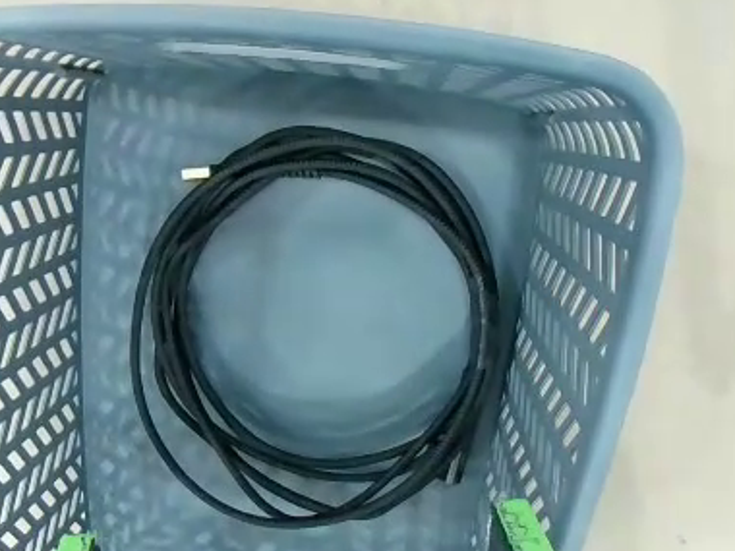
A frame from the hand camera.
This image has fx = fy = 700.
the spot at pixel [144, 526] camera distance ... 34.4 centimetres
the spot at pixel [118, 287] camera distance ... 31.0 centimetres
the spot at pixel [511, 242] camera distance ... 29.6 centimetres
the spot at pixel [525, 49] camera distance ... 15.8 centimetres
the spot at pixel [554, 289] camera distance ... 25.3 centimetres
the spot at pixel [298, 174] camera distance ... 28.4 centimetres
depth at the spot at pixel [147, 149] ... 29.3 centimetres
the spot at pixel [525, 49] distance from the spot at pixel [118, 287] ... 22.3 centimetres
